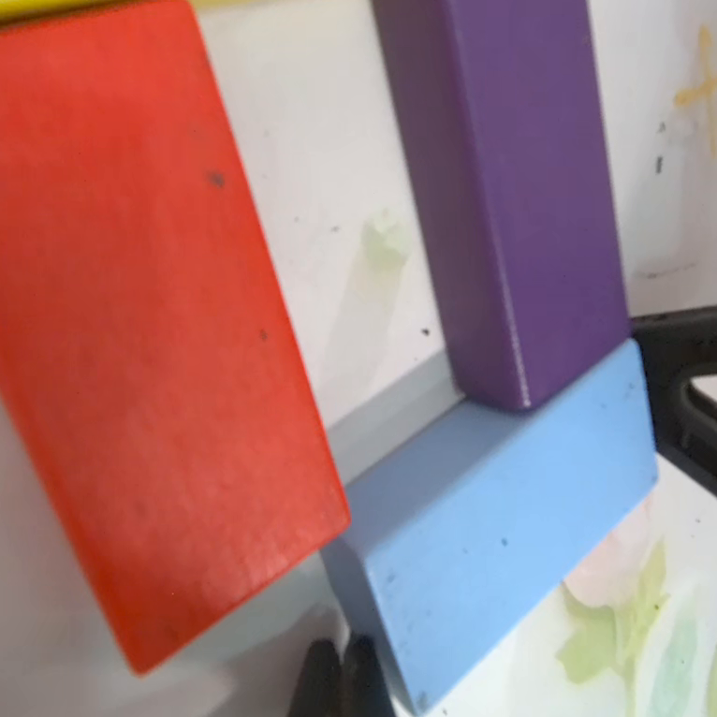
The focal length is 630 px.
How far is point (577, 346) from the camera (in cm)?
9.9
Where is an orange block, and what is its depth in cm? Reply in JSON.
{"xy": [58, 138], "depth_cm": 5.6}
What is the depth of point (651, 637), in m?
0.149
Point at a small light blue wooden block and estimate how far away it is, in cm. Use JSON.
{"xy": [494, 496], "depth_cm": 9.2}
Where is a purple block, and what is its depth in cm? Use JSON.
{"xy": [482, 13], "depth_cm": 8.2}
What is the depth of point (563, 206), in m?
0.094
